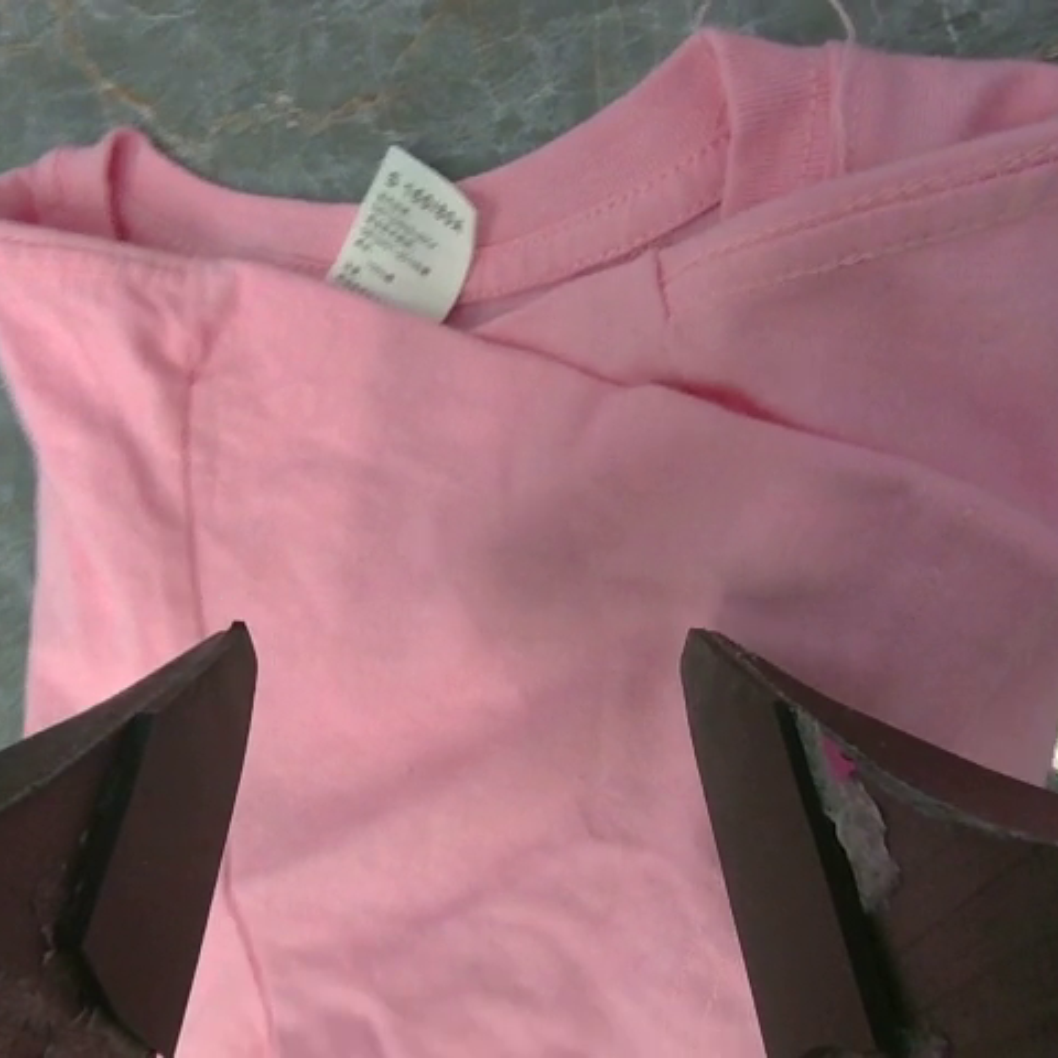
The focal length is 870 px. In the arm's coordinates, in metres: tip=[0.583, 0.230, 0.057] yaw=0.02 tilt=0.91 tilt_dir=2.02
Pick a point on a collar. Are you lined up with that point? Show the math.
Collar: pixel (549, 199)
Where the gripper would land if lowered straight down: (536, 625)
Offset right in the image ≈ 0.005 m
Offset up in the image ≈ 0.083 m
Image right, in the arm's axes = (cos(yaw), sin(yaw)) = (cos(0.02), sin(0.02)) = (1.000, 0.020)
Image up, in the arm's axes = (-sin(yaw), cos(yaw)) = (-0.020, 1.000)
Move = offset right × image right + offset up × image up = 0.005 × (1.000, 0.020) + 0.083 × (-0.020, 1.000) = (0.003, 0.083) m
Goal = tip + move = (0.583, 0.230) + (0.003, 0.083) = (0.586, 0.313) m
Length of the move = √(0.003² + 0.083²) = 0.083 m
Lined up (within 0.02 m)? 0.083 ≥ 0.02, so no
